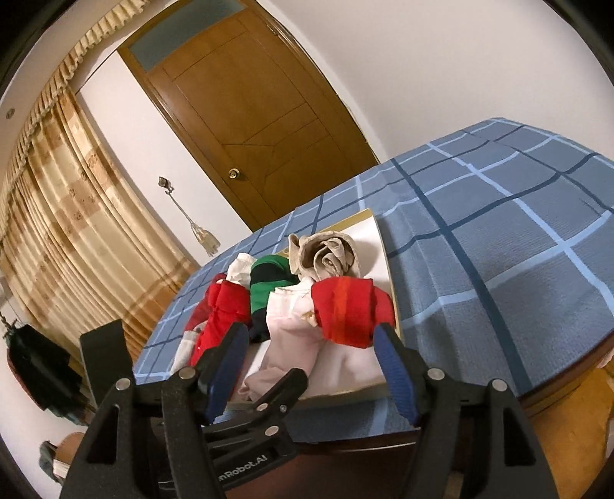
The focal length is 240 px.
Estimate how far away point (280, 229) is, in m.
0.592
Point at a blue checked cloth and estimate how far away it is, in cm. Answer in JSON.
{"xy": [495, 220], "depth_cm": 19.7}
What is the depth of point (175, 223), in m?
1.304
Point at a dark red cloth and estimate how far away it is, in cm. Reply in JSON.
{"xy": [348, 305], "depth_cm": 18.5}
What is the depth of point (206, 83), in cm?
97.1
